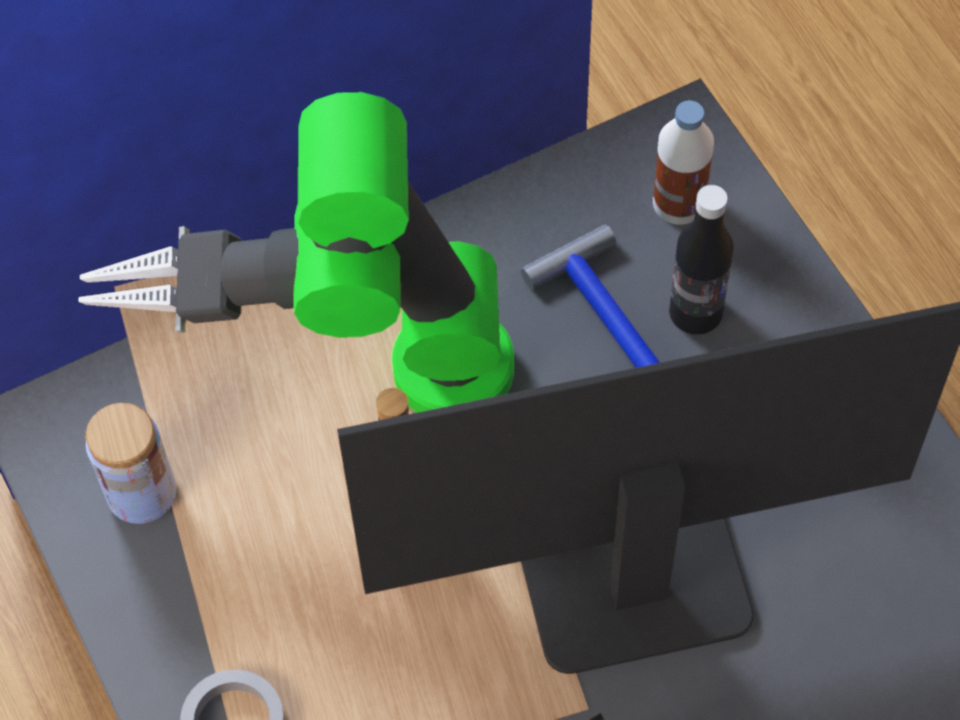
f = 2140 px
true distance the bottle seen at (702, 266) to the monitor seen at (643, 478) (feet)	1.2
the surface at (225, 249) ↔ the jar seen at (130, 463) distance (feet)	0.8
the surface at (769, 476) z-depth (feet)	6.7
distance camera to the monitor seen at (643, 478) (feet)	6.5
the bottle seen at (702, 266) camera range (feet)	7.3
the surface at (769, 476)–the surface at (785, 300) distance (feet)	1.2
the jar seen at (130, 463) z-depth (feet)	7.0
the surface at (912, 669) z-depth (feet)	7.1
